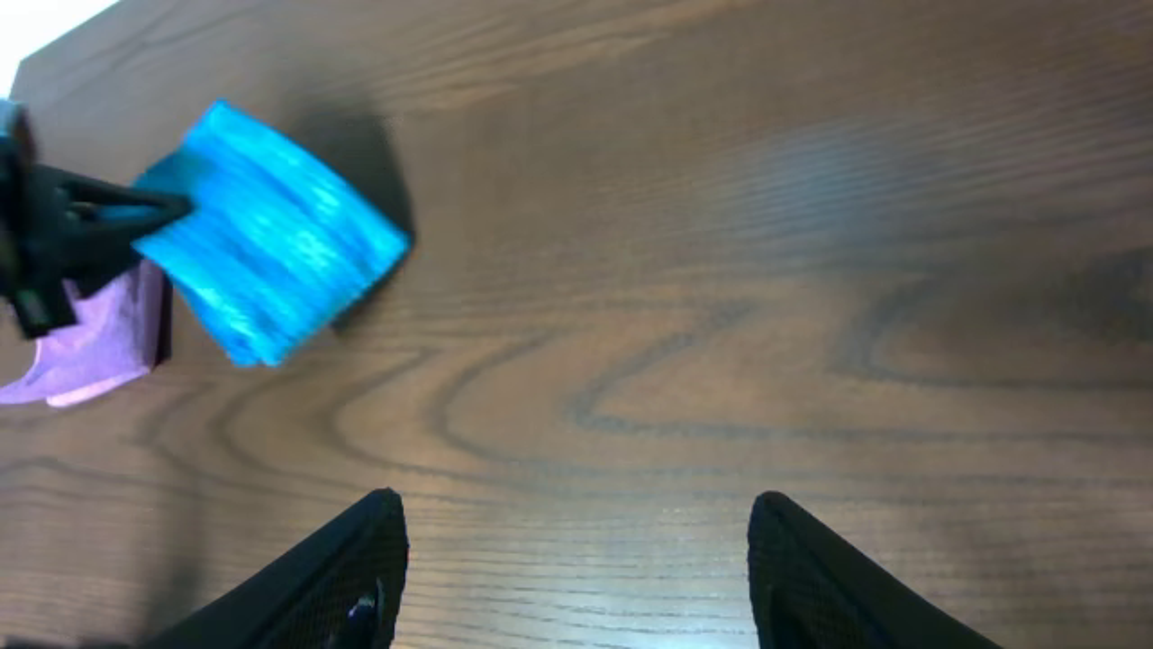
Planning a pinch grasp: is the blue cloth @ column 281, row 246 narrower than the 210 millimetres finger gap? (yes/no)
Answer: Yes.
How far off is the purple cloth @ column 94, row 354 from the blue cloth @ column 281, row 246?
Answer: Roughly 257 millimetres.
